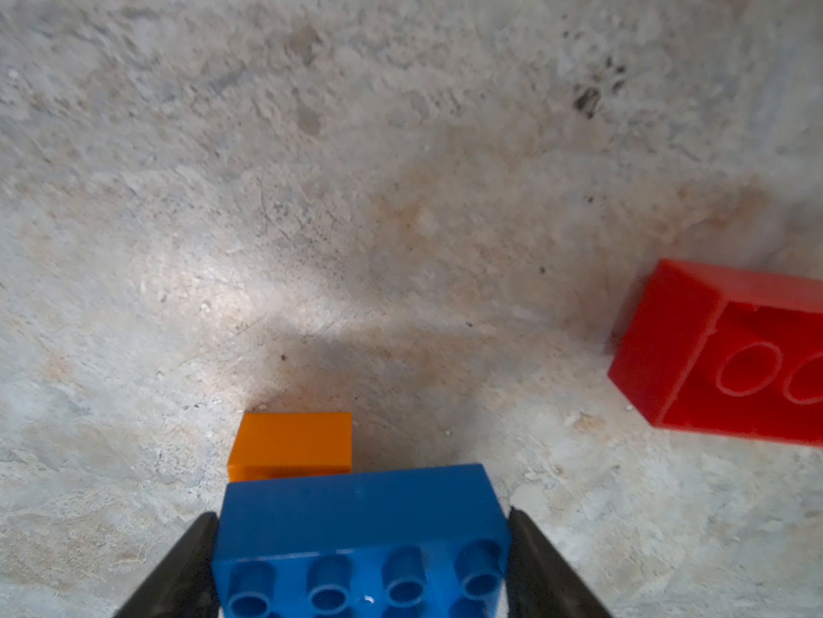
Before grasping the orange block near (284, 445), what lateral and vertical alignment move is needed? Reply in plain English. It needs 0.8 inches left and 0.2 inches up.
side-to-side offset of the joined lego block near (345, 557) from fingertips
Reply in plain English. I'd say 0.1 inches left.
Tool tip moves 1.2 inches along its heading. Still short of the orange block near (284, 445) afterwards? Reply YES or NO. NO
